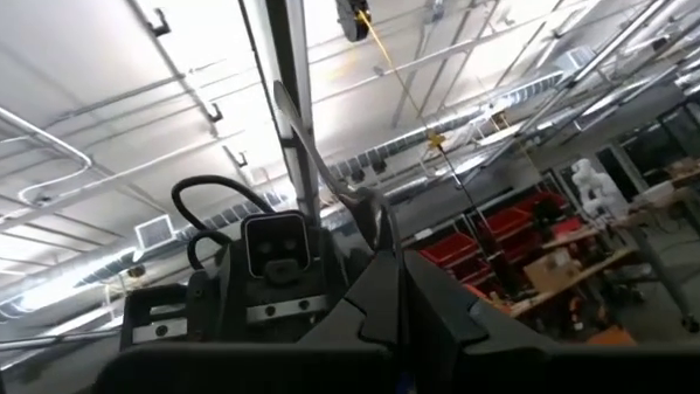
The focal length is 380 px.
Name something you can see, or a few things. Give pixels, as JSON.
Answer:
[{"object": "dark upright pole", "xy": [293, 105]}, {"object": "slim grey strip", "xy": [314, 158]}]

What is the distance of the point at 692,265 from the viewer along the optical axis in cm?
317.5

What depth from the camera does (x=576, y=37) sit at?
4437 millimetres

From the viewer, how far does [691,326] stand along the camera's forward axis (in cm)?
284.4

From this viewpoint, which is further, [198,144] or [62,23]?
[198,144]

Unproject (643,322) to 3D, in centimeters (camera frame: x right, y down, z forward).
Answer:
(263.3, 112.3, 327.8)

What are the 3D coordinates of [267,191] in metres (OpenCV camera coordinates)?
(-0.876, -0.060, 4.018)

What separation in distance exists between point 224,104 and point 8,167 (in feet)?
4.89

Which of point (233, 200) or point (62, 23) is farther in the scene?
point (233, 200)

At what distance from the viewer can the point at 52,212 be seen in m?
2.99

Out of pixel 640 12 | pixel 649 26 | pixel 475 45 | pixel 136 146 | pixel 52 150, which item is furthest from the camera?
pixel 649 26

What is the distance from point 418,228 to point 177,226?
9.322 feet

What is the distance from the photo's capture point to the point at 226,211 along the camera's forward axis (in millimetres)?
4112

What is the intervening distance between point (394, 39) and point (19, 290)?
14.140 ft

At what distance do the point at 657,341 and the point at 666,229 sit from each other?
1.70 meters

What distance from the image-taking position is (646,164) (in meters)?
4.62

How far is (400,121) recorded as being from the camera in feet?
14.57

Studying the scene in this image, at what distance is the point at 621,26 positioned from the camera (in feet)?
14.62
